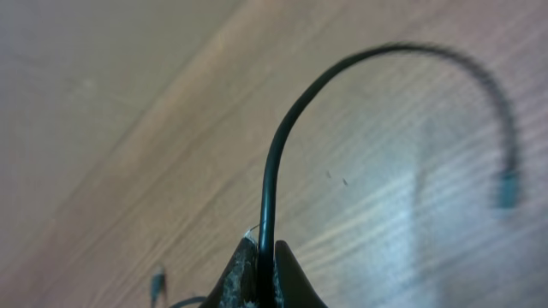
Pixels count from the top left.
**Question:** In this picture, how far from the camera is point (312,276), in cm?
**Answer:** about 26.7 centimeters

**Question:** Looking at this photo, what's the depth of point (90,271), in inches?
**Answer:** about 19.8 inches

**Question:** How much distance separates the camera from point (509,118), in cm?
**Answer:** about 21.1 centimeters

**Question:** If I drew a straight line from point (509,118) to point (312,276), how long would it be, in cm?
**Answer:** about 21.2 centimeters

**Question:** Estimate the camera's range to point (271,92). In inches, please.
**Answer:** about 14.1 inches

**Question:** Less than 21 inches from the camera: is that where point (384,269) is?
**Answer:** yes

